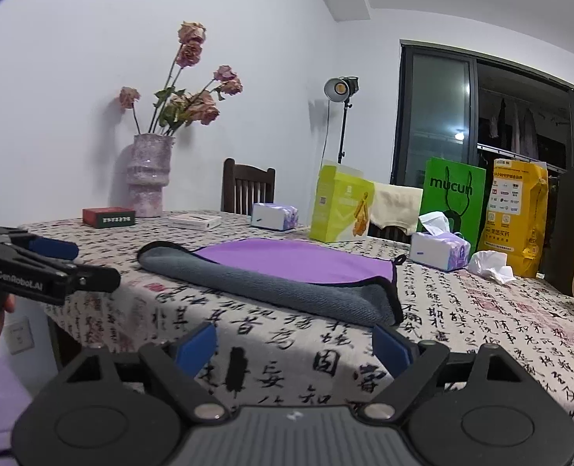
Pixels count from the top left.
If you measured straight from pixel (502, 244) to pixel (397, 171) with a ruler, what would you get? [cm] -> I get 162.1 centimetres.
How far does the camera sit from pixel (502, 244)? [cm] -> It's about 62.2 centimetres away.
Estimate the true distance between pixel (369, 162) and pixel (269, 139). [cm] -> Roughly 92.1 centimetres in a straight line.
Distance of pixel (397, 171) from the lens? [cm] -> Around 213.1 centimetres.
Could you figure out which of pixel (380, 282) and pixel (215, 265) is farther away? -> That would be pixel (215, 265).
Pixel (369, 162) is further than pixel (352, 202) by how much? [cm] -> Roughly 140.8 centimetres.
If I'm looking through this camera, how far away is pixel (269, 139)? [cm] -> Around 155.5 centimetres.
